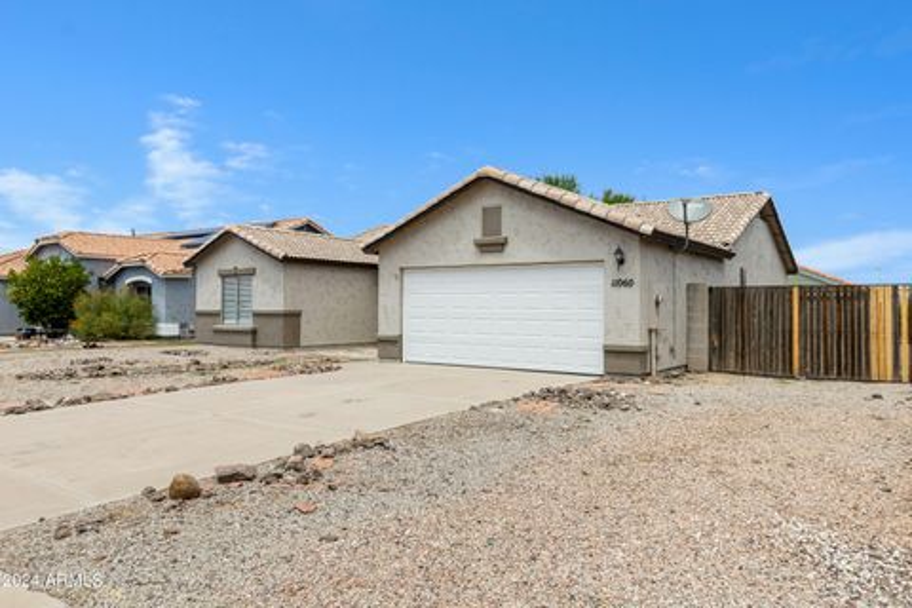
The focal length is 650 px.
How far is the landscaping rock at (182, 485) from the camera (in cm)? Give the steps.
Edge pixels: (167, 488), (202, 488)
True size ≈ 27.6 cm
Size in the image = 202 − 167 = 35 px
Distance from the camera = focal length × true size / size in the image = 650 × 27.6 / 35 = 512.6 cm
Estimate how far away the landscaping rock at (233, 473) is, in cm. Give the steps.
Edge pixels: (214, 476), (257, 471)
True size ≈ 37.5 cm
Size in the image = √((257 − 214)² + (476 − 471)²) = 43 px
Distance from the camera = focal length × true size / size in the image = 650 × 37.5 / 43 = 566.9 cm
